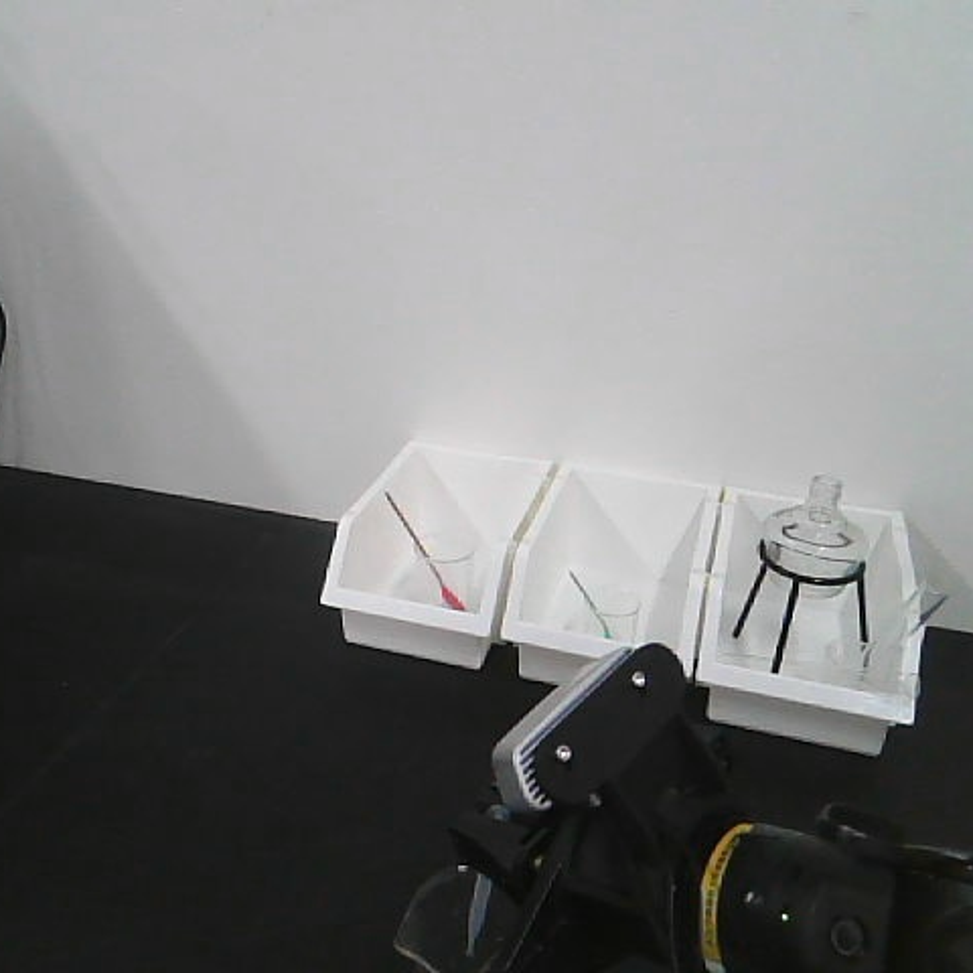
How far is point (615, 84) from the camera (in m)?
0.851
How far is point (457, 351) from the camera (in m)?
0.993
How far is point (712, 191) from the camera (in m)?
0.858
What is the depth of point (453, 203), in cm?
93.6
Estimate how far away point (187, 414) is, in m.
1.126
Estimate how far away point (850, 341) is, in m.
0.872
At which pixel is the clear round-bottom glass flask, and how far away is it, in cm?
(815, 534), 81.9 cm
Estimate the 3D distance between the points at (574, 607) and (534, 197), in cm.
38.6
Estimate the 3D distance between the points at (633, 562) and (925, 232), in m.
0.394
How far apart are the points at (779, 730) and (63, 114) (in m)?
0.918
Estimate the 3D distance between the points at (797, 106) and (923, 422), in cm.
29.4
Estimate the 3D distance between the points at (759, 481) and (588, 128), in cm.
35.9
